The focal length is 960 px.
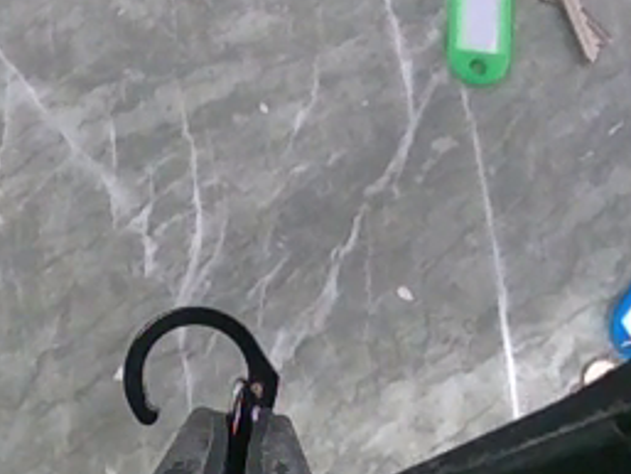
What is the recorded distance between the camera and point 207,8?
322 mm

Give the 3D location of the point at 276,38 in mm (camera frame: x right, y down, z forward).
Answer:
(-13, -65, 326)

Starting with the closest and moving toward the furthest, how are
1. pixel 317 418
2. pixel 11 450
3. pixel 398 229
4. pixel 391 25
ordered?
pixel 11 450, pixel 317 418, pixel 398 229, pixel 391 25

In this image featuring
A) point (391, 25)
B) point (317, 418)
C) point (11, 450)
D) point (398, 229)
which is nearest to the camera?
point (11, 450)

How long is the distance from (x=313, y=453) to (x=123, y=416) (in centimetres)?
5.8

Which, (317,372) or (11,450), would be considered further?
(317,372)

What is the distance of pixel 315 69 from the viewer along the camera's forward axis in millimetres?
326

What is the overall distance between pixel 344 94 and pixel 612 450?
207 mm

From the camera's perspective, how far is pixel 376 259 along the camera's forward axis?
312 mm

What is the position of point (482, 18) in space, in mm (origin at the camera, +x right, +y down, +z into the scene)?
(58, -75, 344)

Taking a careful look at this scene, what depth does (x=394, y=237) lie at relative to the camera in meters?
0.316

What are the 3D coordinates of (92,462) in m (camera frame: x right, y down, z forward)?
(-0.065, 0.065, 0.272)

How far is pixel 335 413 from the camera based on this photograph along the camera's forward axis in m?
0.294

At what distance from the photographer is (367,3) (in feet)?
1.109

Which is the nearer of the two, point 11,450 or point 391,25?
point 11,450

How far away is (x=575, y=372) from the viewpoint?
0.319 m

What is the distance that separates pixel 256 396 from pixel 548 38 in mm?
248

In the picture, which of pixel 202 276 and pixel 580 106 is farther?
pixel 580 106

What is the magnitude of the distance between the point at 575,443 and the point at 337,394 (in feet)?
0.532

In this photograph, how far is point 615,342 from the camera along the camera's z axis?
323 millimetres

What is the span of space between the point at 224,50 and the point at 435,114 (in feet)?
0.244

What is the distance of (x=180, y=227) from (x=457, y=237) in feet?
0.302

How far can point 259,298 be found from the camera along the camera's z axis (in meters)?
0.299
